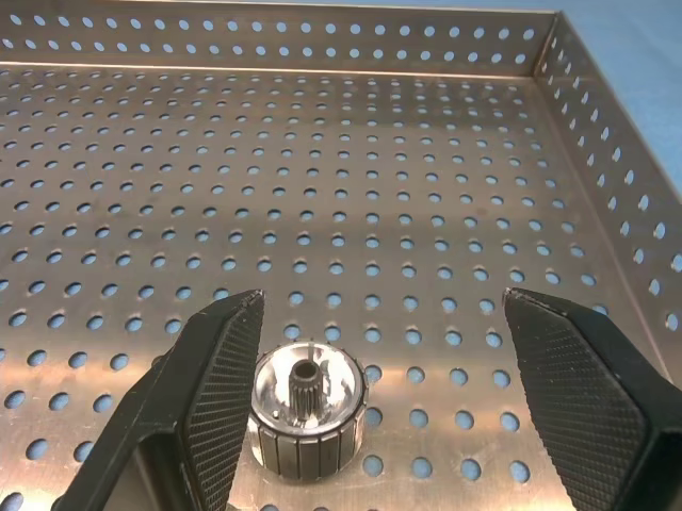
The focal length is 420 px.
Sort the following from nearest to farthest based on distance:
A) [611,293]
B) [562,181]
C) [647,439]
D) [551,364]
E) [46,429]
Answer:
[647,439], [551,364], [46,429], [611,293], [562,181]

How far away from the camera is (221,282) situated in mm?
205

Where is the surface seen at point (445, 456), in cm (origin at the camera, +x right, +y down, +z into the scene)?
(4.3, 7.7, 15.9)

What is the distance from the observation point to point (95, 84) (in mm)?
296

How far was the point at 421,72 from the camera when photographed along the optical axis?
0.31 m

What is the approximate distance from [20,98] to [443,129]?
285 mm

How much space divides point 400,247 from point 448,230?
29 mm

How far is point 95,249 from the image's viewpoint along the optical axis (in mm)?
214

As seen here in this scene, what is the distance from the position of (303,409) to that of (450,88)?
0.845 ft

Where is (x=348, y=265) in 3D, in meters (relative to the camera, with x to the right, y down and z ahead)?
(0.008, 0.006, 0.212)

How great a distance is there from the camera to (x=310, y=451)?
13.7 cm

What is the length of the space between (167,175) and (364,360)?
0.16 meters

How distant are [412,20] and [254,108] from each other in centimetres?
12.3

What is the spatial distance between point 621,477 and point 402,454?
0.11 meters

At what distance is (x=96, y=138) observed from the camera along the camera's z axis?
0.862 ft

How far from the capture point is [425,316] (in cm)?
19.6

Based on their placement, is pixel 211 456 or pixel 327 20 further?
pixel 327 20

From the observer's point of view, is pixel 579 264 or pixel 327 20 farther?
pixel 327 20

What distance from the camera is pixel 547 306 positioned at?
8.3 centimetres

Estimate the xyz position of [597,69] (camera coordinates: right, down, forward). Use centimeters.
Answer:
(15.2, -10.7, 24.0)

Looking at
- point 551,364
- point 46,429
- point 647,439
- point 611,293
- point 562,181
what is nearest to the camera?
point 647,439

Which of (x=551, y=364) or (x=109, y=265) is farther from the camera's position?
(x=109, y=265)

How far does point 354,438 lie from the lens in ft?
0.47
